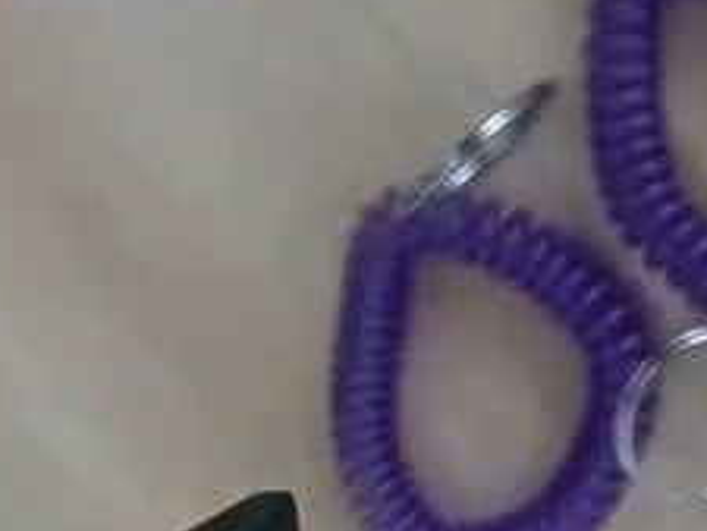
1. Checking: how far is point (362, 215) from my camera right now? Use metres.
Roughly 0.144m.
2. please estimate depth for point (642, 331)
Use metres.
Maybe 0.126m.
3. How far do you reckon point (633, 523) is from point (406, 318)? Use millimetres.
It comes to 42mm.
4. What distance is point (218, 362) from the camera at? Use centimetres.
Roughly 15.9cm from the viewpoint.
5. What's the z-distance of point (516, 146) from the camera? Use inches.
Roughly 5.2in.
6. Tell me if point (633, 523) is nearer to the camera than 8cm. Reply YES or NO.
NO.
